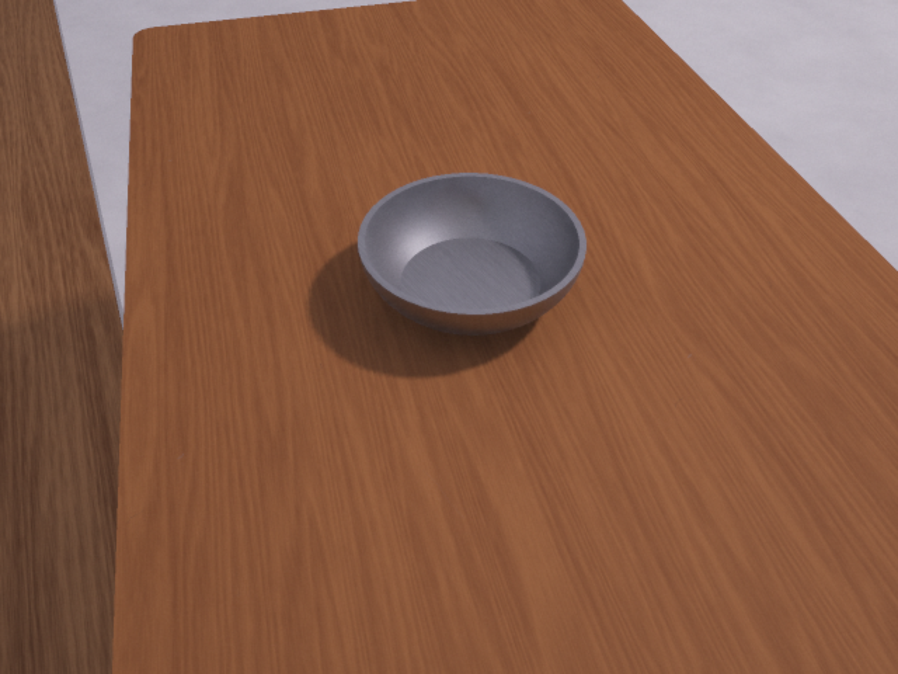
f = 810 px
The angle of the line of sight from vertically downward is 45 deg.
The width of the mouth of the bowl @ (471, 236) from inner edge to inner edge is 10.1 cm.
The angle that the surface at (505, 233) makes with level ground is 44 deg.
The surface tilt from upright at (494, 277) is 90 deg.
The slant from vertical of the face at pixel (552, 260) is 41 deg.
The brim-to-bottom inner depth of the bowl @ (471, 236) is 2.8 cm.
